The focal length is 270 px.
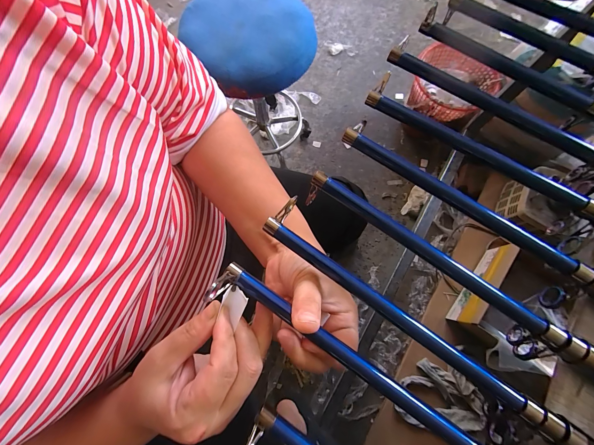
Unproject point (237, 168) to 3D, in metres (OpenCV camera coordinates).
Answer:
(-0.062, -0.057, 0.282)

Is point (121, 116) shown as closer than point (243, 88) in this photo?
Yes

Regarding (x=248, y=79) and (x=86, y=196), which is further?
(x=248, y=79)

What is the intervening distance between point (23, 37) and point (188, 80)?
0.122 m

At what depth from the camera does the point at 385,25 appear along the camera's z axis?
4.115 ft

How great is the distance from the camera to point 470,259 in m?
0.894

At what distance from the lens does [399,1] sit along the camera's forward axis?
128.0cm

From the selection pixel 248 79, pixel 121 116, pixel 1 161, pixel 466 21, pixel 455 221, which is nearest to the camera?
pixel 1 161

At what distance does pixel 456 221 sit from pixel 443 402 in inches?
23.62

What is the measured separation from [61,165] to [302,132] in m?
1.030

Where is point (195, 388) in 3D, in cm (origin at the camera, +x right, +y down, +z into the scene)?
(-6.3, 10.3, 16.5)

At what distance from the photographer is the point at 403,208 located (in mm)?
1052

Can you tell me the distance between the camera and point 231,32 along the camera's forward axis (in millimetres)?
628

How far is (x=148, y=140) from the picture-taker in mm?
203

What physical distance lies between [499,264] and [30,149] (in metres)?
1.005

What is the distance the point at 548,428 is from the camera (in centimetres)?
16.5

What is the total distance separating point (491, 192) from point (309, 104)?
0.787 metres

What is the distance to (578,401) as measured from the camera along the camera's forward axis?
18.3 centimetres

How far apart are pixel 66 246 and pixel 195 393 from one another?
0.400 ft

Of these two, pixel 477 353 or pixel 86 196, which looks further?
pixel 477 353

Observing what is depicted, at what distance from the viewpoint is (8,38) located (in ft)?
0.458

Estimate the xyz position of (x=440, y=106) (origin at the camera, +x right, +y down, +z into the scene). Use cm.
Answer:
(48.0, -38.7, 89.3)

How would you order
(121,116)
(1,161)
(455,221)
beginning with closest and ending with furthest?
1. (1,161)
2. (121,116)
3. (455,221)
